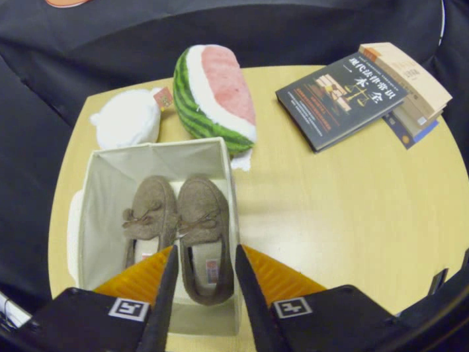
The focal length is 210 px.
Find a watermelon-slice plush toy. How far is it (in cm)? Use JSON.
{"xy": [213, 98], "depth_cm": 33.6}
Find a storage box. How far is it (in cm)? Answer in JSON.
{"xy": [122, 166], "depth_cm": 29.9}
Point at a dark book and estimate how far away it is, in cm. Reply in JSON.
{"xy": [348, 93], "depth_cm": 36.1}
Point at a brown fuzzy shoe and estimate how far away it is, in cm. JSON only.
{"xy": [157, 209], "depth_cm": 29.1}
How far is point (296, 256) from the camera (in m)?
0.296
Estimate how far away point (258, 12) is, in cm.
45.6
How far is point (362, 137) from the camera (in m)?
0.398
